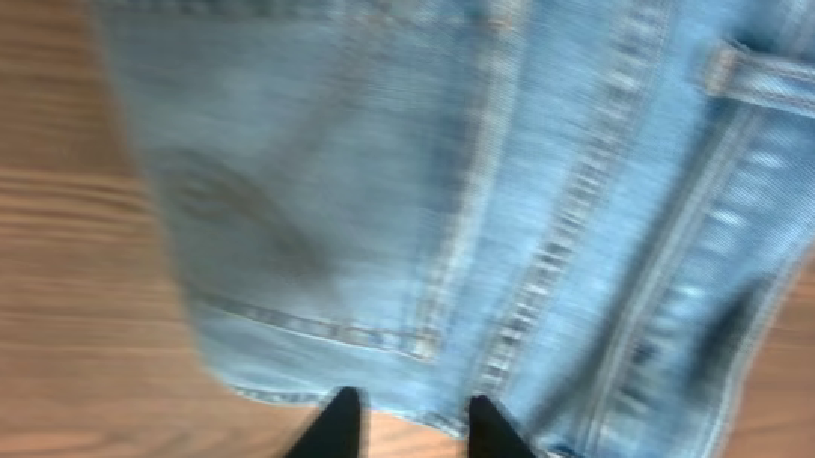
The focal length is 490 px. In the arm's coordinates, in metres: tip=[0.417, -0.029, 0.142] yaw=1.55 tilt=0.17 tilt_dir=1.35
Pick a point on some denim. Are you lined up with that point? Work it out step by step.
Denim: at (508, 172)
Spot straight below the gripper: (364, 176)
Error right in the picture ≈ 0.064 m
Error up in the picture ≈ -0.003 m
Picture right, in the arm's axes = (cos(yaw), sin(yaw)) = (cos(1.55), sin(1.55)) = (0.021, 1.000)
Picture up, in the arm's axes = (-sin(yaw), cos(yaw)) = (-1.000, 0.021)
Move = error right * picture right + error up * picture up = 0.064 * (0.021, 1.000) + (-0.003) * (-1.000, 0.021) = (0.004, 0.064) m
New position = tip + move = (0.417, -0.029) + (0.004, 0.064) = (0.421, 0.035) m
Length of the move = sqrt(0.004^2 + 0.064^2) = 0.064 m
Lined up (within 0.02 m)? 0.064 >= 0.02, so no
